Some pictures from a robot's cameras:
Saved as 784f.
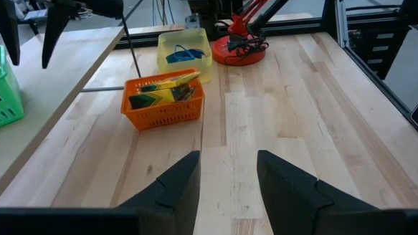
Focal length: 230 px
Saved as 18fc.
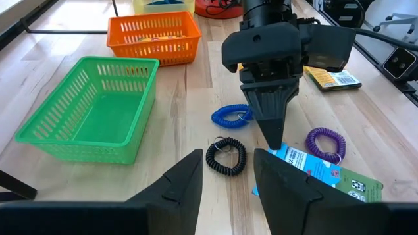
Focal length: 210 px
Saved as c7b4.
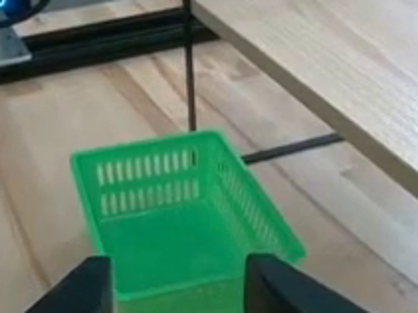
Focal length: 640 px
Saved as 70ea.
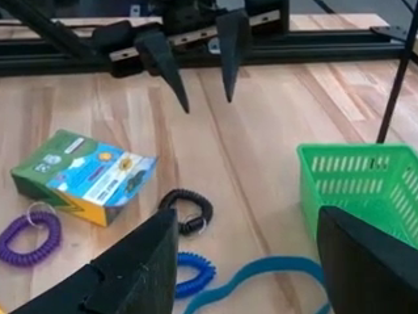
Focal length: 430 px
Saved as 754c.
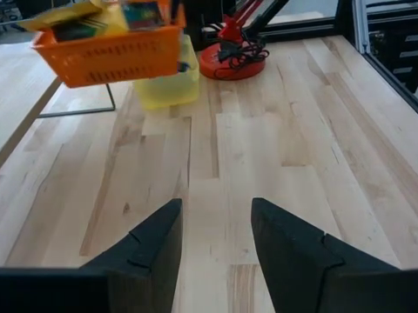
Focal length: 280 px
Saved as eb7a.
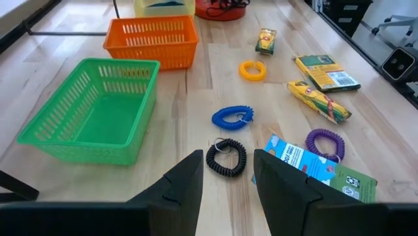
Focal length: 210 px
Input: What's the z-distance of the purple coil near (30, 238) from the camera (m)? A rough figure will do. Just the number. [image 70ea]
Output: 0.36
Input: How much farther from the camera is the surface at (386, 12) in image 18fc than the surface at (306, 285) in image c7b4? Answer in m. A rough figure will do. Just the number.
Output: 2.72
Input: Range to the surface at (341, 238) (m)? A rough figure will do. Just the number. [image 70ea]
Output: 0.09
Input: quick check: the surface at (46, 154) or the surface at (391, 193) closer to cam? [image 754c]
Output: surface at (391, 193)
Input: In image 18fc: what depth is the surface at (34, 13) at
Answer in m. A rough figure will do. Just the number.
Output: 0.52
